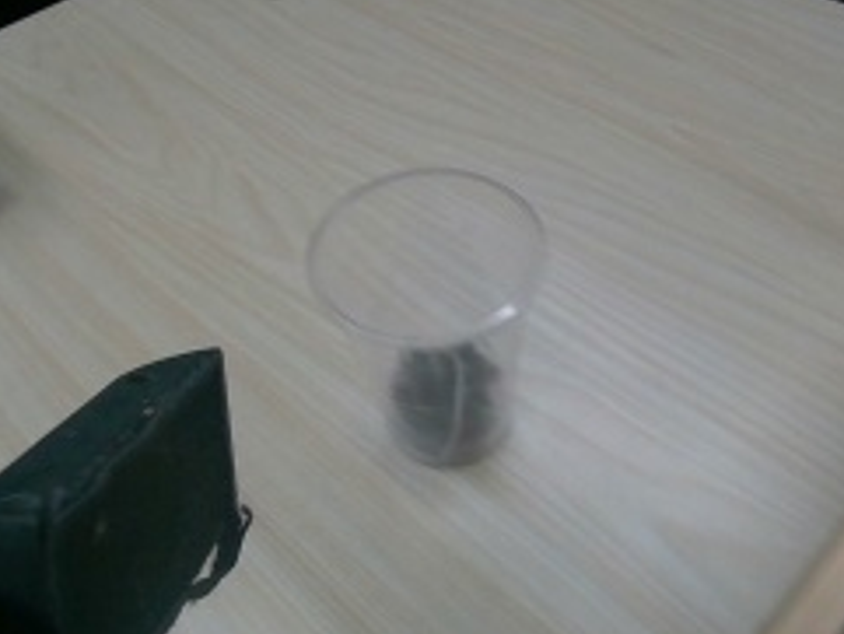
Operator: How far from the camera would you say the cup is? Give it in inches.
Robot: 10.1
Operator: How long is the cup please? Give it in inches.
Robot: 3.5
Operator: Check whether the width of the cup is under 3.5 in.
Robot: Yes
